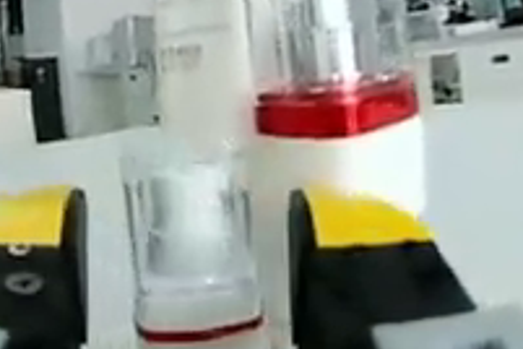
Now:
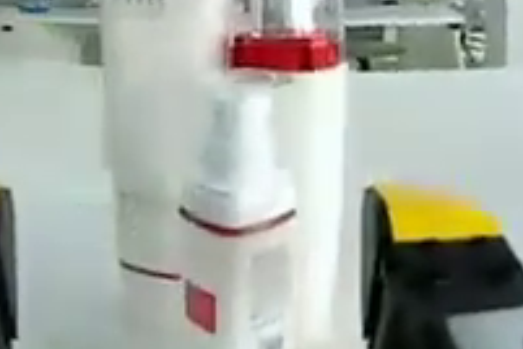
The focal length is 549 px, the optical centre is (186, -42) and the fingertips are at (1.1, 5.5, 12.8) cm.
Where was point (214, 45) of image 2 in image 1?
[243, 97]
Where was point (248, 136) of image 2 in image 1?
[189, 223]
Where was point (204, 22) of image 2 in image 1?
[234, 71]
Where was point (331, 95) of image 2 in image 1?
[400, 143]
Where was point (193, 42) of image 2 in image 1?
[225, 95]
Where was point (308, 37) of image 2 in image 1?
[335, 80]
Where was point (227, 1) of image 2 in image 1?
[253, 46]
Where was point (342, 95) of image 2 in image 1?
[419, 141]
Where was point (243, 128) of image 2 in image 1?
[182, 215]
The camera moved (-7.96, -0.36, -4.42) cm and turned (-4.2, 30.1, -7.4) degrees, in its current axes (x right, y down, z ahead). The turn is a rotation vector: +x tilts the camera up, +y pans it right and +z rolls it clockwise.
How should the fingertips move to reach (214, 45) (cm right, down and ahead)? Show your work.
Match in image 1: (243, 97)
Lens distortion: small
With the camera's turn undone = (243, 97) rotated by (4.2, -30.1, 7.4) degrees = (-76, 52)
Disparity in x = -76 - 214 = -290 px
Pixels from centre = -76 - 186 = -262 px
Depth = (focal length * move right - pixels from centre * move ahead) / disparity = (549 * (-7.96) - (-262) * (-4.42)) / (-290) = (-4370.04 - 1158.04) / (-290) = -5528.08 / (-290) = 19.1 cm
Right of the camera = (x - centre x) * depth / focal length = (214 - 186) * 19.1 / 549 = 1.0 cm
Down from the camera = (y - centre y) * depth / focal length = (45 - (-42)) * 19.1 / 549 = 3.0 cm
From the fingertips = (right, down, depth) - fingertips = (1.0, 3.0, 19.1) - (1.1, 5.5, 12.8) = (-0.1, -2.5, 6.3) cm
If I closed now, would that point be between the fingertips? no
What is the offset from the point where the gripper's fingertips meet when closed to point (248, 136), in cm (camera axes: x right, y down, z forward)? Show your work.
Match in image 1: (189, 223)
Lens distortion: large, but it mostly cancels out here
With the camera's turn undone = (189, 223) rotated by (4.2, -30.1, 7.4) degrees = (-161, 191)
Disparity in x = -161 - 248 = -409 px
Pixels from centre = -161 - 186 = -347 px
Depth = (focal length * move right - pixels from centre * move ahead) / disparity = (549 * (-7.96) - (-347) * (-4.42)) / (-409) = (-4370.04 - 1533.74) / (-409) = -5903.78 / (-409) = 14.4 cm
Right of the camera ≈ 1.7 cm
Down from the camera ≈ 4.9 cm
From the fingertips = (right, down, depth) - fingertips = (1.7, 4.9, 14.4) - (1.1, 5.5, 12.8) = (0.6, -0.6, 1.6) cm
If I closed now, would that point be between the fingertips? no
